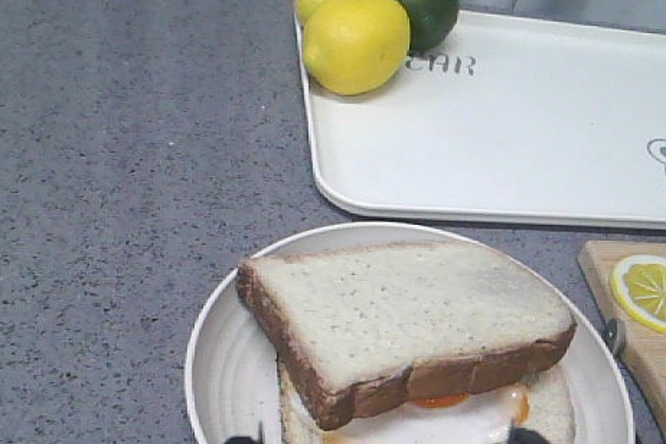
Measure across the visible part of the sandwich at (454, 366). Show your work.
Actual span ≈ 12.5 cm
Edge pixels: (280, 384), (562, 355)
Span in pixels = √((562 − 280)² + (384 − 355)²) = 283 px
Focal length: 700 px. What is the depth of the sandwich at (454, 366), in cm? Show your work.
Depth = focal length × actual span / span in pixels = 700 × 12.5 / 283 = 30.9 cm
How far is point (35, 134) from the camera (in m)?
0.420
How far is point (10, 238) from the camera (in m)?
0.361
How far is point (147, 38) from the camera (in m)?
0.515
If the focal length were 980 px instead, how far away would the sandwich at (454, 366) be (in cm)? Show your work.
Depth = focal length × actual span / span in pixels = 980 × 12.5 / 283 = 43.3 cm
